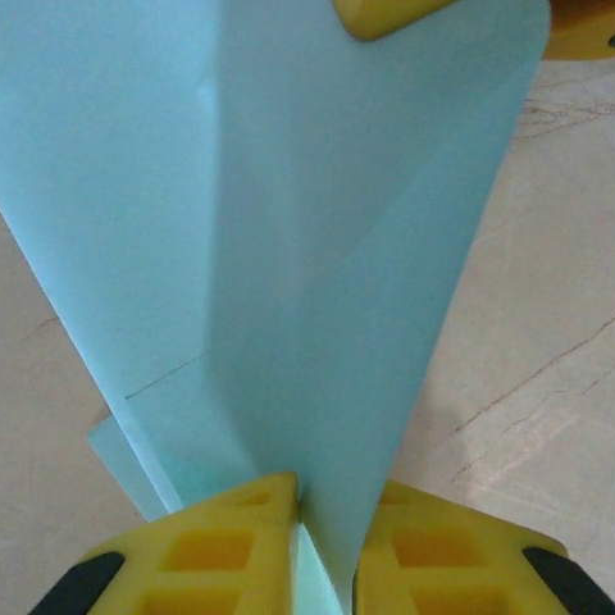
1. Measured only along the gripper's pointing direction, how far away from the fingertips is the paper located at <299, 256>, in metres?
0.026
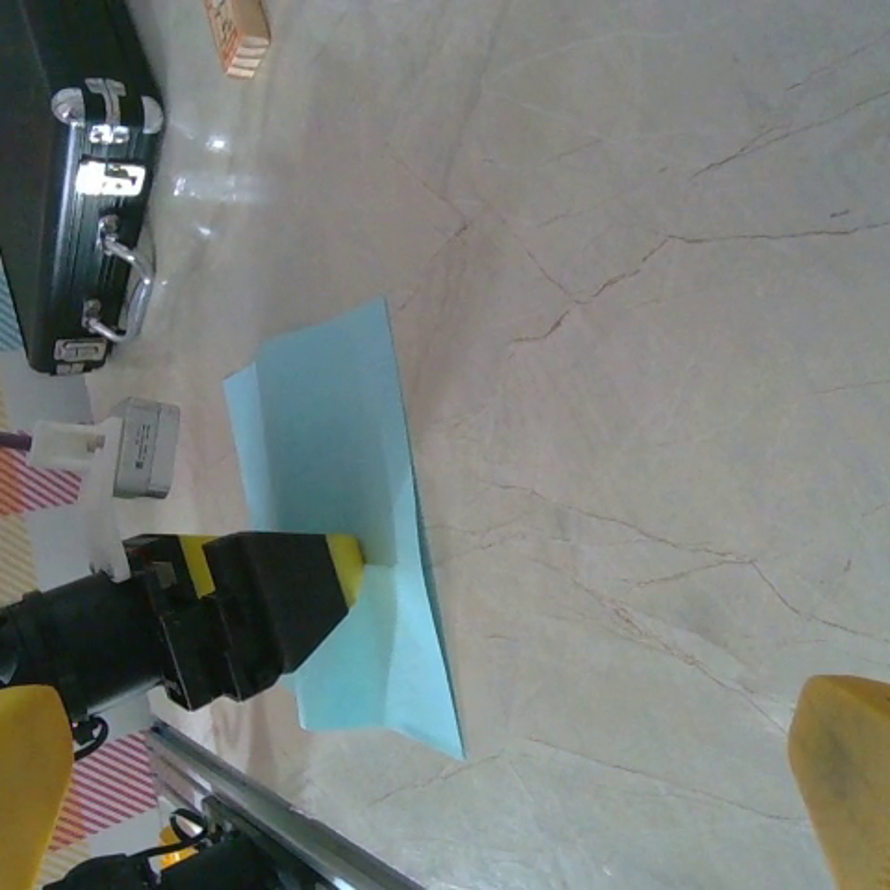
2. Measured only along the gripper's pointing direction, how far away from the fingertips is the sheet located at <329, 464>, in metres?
0.252
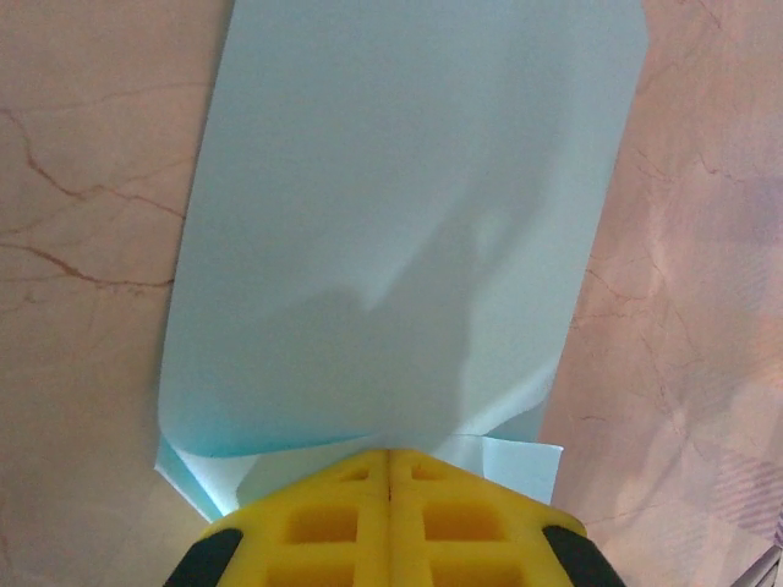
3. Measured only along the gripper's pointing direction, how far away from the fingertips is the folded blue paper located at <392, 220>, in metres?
0.015
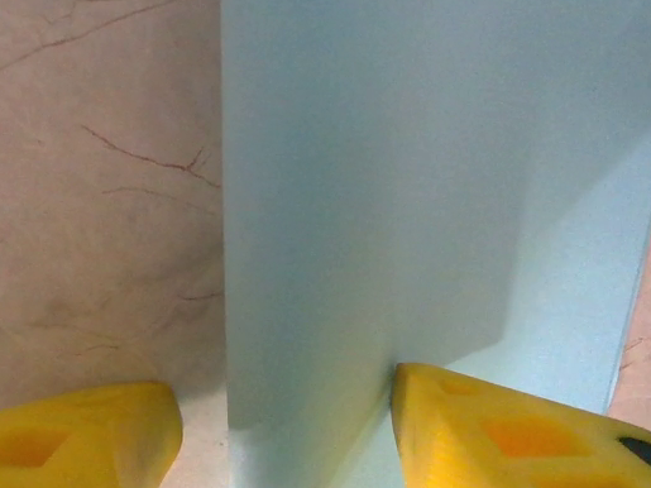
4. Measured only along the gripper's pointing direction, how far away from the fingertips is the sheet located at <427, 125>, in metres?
0.010
